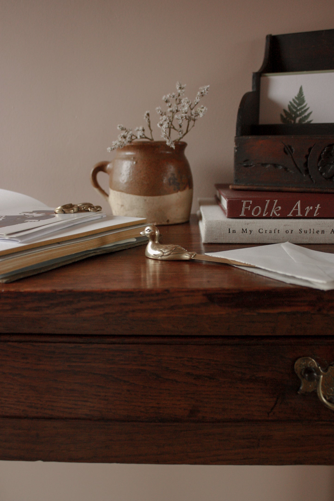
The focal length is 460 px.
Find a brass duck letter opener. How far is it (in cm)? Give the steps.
Position in the image: (176, 250)
Endpoints: (140, 233), (251, 265)
Span in pixels = √((251 - 140)² + (265 - 233)²) = 116 px
True span ≈ 14.9 cm
Distance = focal length · true span / span in pixels = 460 · 14.9 / 116 = 59.1 cm
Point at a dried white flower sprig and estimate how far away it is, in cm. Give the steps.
Position in the image: (167, 118)
Endpoints: (108, 151), (208, 91)
Span in pixels = √((208 - 108)² + (151 - 91)²) = 117 px
True span ≈ 19.5 cm
Distance = focal length · true span / span in pixels = 460 · 19.5 / 117 = 76.7 cm
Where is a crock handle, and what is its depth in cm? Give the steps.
Position in the image: (94, 177)
Endpoints: (99, 162), (106, 201)
Span in pixels = √((106 - 99)² + (201 - 162)²) = 40 px
True span ≈ 7.2 cm
Distance = focal length · true span / span in pixels = 460 · 7.2 / 40 = 82.8 cm
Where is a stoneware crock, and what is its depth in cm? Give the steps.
Position in the image: (148, 182)
Endpoints: (93, 168), (191, 194)
Span in pixels = √((191 - 93)² + (194 - 168)²) = 101 px
True span ≈ 17.2 cm
Distance = focal length · true span / span in pixels = 460 · 17.2 / 101 = 78.3 cm
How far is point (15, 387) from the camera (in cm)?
52.9
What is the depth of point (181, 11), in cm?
87.7
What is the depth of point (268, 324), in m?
0.500
